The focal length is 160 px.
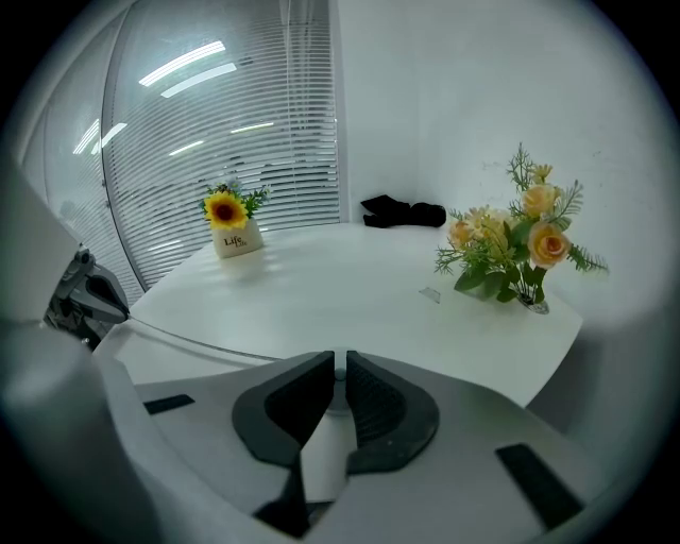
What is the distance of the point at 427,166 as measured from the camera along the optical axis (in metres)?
0.47

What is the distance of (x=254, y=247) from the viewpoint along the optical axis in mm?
374

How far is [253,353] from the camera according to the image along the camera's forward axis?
13.2 centimetres

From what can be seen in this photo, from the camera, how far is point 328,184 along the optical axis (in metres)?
0.53

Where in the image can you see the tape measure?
(338, 396)

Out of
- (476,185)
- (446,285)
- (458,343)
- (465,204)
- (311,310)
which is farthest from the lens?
(465,204)

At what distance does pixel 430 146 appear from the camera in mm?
423

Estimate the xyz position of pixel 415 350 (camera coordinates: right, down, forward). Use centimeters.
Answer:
(6.8, 7.0, 12.8)

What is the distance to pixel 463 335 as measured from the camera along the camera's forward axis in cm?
13.3

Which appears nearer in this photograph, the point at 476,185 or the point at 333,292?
the point at 333,292

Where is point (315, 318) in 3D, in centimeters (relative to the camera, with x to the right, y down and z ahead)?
(-2.8, 5.1, 17.3)

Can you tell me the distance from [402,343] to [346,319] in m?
0.06

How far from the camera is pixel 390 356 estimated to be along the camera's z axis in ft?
0.41

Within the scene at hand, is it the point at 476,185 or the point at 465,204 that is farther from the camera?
the point at 465,204

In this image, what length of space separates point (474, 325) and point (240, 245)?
45.5cm

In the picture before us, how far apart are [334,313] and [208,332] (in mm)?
153

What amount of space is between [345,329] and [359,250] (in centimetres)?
21.5

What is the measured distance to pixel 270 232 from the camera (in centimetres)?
54.3
